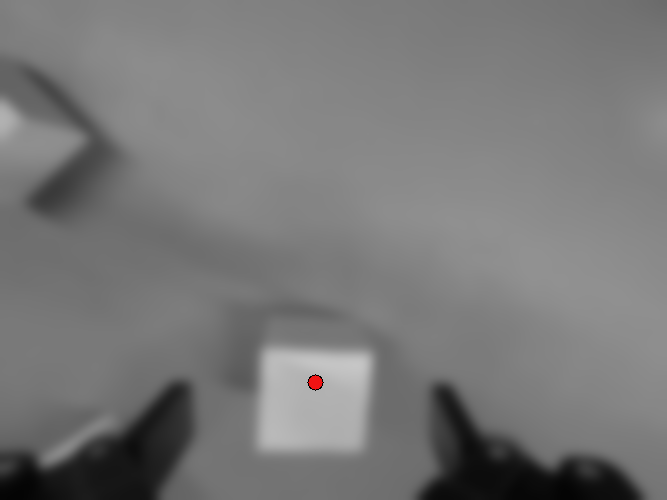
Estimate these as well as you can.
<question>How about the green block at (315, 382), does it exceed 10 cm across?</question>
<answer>nope</answer>
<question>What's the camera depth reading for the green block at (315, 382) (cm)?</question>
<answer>21.8 cm from the camera.</answer>
